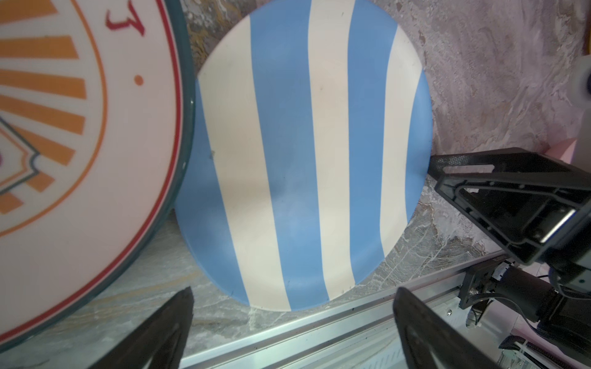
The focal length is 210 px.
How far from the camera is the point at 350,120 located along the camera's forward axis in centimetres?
14.7

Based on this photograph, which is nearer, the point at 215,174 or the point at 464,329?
the point at 215,174

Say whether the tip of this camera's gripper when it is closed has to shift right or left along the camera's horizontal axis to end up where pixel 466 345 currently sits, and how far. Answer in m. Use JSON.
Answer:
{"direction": "right", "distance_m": 0.053}

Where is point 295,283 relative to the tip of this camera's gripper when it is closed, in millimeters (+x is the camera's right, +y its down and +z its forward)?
(3, 25, 69)

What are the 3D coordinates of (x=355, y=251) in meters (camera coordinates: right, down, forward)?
(0.056, 0.059, 0.185)

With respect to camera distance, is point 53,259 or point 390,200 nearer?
point 53,259

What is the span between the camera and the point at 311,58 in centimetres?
12.2

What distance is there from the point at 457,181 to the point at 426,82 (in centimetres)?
7.6

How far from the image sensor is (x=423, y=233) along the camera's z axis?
239 millimetres

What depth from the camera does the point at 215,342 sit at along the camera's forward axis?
0.151 meters

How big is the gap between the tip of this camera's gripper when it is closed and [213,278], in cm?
6.1

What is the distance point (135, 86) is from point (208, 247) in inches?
3.33

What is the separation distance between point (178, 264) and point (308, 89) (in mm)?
127

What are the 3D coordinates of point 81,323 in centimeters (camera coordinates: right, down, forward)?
(-11.3, 7.1, 11.0)

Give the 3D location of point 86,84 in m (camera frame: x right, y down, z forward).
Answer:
(-0.081, -0.035, 0.081)

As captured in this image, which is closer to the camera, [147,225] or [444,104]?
[147,225]

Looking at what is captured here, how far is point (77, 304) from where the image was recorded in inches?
3.41

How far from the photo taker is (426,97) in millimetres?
167

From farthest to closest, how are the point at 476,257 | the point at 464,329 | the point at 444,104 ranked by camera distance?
the point at 464,329, the point at 476,257, the point at 444,104

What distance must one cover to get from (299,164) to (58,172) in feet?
0.378

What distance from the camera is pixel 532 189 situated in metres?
0.141

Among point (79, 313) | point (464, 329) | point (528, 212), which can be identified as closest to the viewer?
point (79, 313)

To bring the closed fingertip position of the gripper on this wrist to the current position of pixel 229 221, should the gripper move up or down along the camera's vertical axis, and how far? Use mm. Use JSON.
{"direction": "up", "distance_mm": 27}

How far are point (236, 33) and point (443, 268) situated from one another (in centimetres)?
34.9

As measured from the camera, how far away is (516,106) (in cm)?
25.9

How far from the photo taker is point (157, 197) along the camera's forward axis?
0.090 meters

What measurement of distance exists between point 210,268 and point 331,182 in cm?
9.7
